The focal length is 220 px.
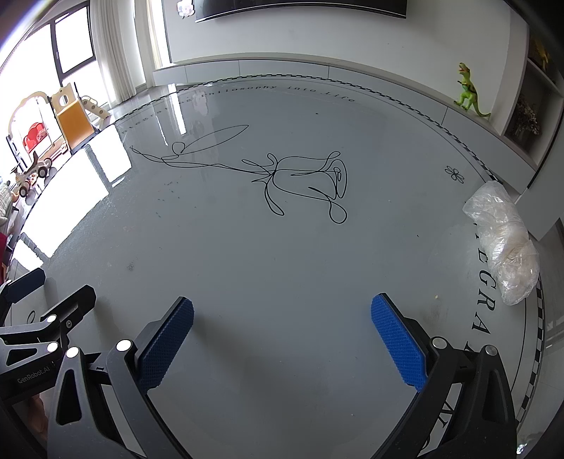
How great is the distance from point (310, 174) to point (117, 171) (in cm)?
22.5

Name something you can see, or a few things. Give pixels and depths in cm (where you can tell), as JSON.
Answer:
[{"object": "green toy dinosaur", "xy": [469, 92]}, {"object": "crumpled clear plastic bag", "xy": [502, 244]}, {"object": "round grey table", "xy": [282, 254], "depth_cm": 13.0}]

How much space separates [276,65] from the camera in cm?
99.8

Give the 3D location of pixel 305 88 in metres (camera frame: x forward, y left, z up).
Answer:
(0.339, -0.043, 0.282)

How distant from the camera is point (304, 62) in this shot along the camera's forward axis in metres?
0.912

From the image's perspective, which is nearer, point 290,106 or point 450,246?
point 450,246

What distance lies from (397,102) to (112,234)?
0.510 m

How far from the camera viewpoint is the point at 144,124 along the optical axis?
0.908ft

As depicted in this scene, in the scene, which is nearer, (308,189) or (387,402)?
(387,402)

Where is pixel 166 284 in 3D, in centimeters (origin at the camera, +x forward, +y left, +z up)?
(11.6, 7.1, -2.8)

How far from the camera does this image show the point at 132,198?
0.163 meters

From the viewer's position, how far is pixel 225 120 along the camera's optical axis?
24.9 centimetres

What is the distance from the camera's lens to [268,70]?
1049 mm

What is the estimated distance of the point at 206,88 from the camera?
0.369 m

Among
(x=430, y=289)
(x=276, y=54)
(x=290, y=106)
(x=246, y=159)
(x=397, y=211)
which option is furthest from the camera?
(x=276, y=54)

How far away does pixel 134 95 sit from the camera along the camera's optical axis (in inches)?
85.78

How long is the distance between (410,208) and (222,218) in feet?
0.488

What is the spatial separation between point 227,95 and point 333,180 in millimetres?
290
